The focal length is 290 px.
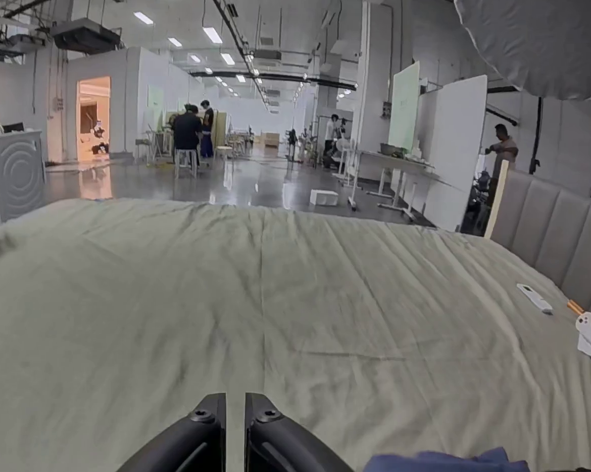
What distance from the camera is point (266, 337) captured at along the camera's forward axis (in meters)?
0.38

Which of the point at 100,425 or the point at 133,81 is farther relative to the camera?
the point at 133,81

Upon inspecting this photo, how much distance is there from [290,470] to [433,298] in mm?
606

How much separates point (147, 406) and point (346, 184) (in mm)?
5373

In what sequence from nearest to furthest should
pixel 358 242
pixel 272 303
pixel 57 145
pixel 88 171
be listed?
1. pixel 272 303
2. pixel 358 242
3. pixel 88 171
4. pixel 57 145

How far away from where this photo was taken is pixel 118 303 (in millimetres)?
385

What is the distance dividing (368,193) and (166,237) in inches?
177.83

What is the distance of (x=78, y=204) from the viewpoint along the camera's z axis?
2.908 feet

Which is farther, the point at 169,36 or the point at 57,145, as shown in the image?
the point at 169,36

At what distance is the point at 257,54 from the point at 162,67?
2.55 meters

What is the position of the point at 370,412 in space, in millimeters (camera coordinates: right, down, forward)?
(94, 196, 284)

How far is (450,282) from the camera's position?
675mm

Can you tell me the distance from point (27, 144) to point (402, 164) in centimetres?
393.8

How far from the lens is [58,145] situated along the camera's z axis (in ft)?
17.22

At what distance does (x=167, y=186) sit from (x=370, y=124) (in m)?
4.15

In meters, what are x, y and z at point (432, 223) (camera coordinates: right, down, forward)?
(1.677, -0.189, 3.316)

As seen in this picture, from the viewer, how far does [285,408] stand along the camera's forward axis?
0.891 feet

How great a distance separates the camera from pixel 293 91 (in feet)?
22.75

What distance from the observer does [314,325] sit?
425 millimetres

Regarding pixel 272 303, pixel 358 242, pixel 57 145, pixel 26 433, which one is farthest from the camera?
pixel 57 145

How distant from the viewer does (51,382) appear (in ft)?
0.69

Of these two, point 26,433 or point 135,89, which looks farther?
point 135,89

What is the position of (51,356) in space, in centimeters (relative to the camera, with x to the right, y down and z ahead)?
(-30.2, 14.7, 24.7)
